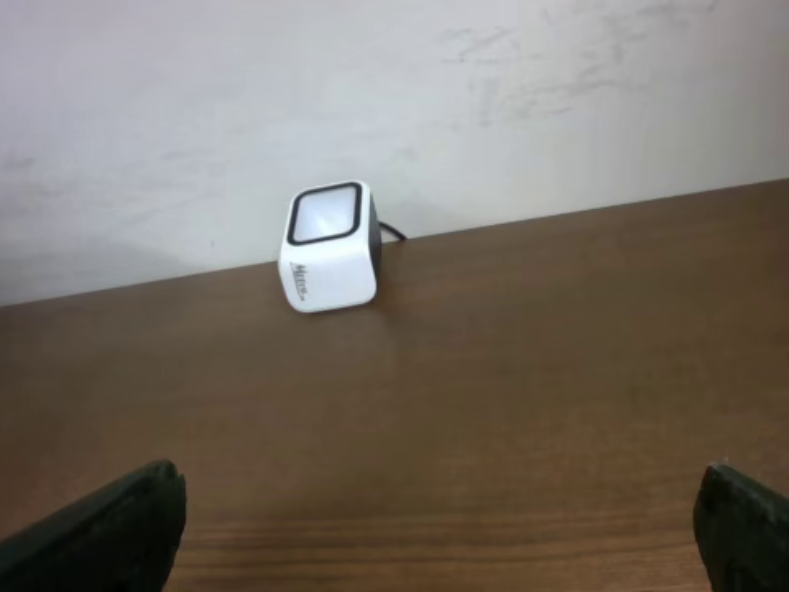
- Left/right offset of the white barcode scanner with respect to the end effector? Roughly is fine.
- 102 millimetres to the left
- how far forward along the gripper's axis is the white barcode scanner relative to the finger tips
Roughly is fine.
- 402 millimetres
